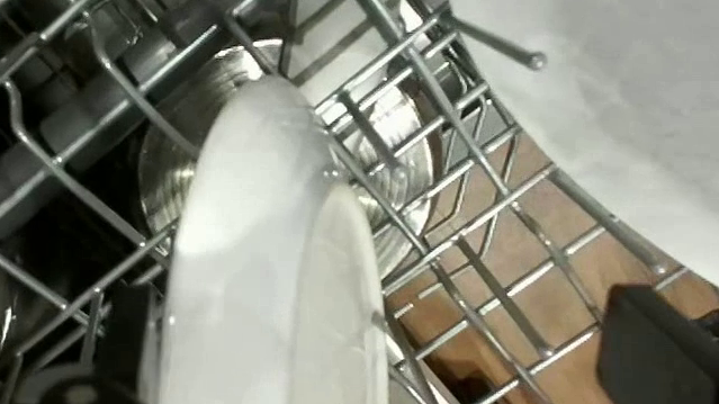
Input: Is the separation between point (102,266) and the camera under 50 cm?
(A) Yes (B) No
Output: A
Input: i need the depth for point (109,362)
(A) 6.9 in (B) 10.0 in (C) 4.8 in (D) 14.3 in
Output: C
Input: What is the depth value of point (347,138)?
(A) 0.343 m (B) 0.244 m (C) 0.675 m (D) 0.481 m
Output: A
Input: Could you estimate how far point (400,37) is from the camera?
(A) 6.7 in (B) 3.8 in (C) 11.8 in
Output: C
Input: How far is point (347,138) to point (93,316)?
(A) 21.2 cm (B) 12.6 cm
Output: B
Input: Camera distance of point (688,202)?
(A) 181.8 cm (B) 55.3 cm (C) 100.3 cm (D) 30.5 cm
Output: D
